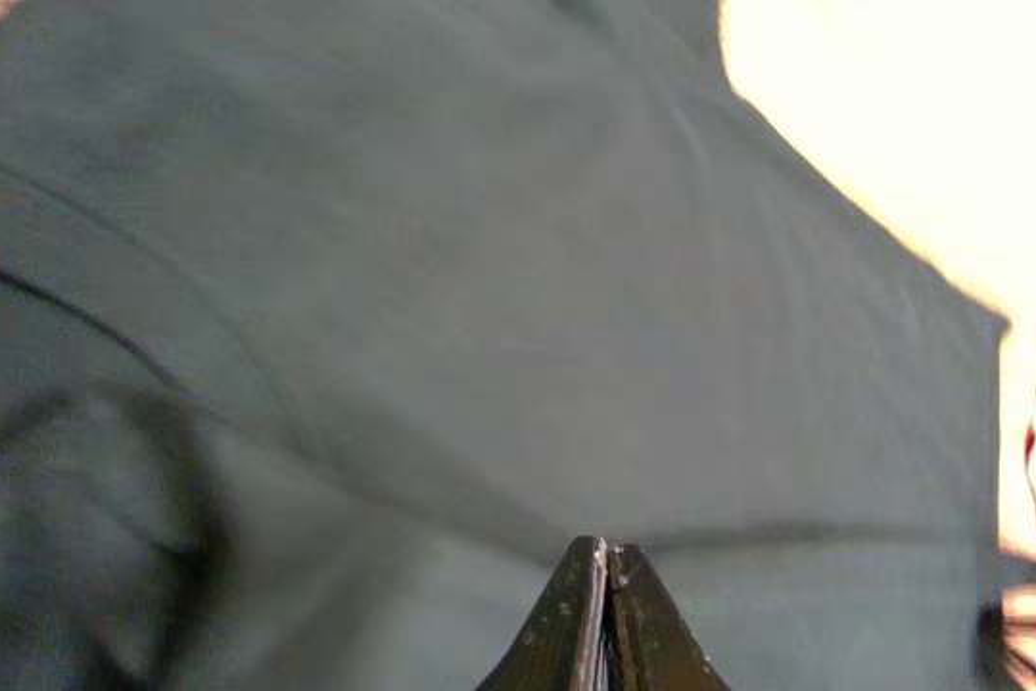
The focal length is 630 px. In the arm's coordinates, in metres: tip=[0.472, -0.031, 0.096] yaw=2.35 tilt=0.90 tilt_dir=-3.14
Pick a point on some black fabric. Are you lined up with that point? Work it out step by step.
Black fabric: pixel (474, 256)
Where the gripper would land if lowered vertically: (355, 501)
Gap right in the picture ≈ 0.033 m
Gap up in the picture ≈ 0.077 m
Picture right, in the arm's axes = (cos(yaw), sin(yaw)) = (cos(2.35), sin(2.35)) = (-0.703, 0.711)
Picture up, in the arm's axes = (-sin(yaw), cos(yaw)) = (-0.711, -0.703)
Move = gap right × picture right + gap up × picture up = 0.033 × (-0.703, 0.711) + 0.077 × (-0.711, -0.703) = (-0.078, -0.031) m
Target = tip + move = (0.472, -0.031) + (-0.078, -0.031) = (0.394, -0.062) m
Length of the move = √((-0.078)² + (-0.031)²) = 0.084 m
Lined up (within 0.02 m)? 0.084 ≥ 0.02, so no
